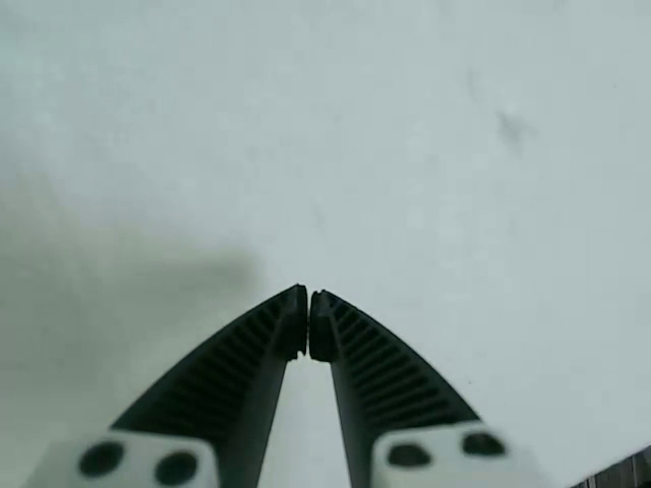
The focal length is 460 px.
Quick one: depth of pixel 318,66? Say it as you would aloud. fourteen centimetres
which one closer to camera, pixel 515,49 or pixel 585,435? pixel 515,49
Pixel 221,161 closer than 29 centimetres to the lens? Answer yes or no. yes
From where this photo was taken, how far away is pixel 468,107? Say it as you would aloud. sixteen centimetres
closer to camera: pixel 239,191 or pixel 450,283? pixel 239,191
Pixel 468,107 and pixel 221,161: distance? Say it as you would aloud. eight centimetres
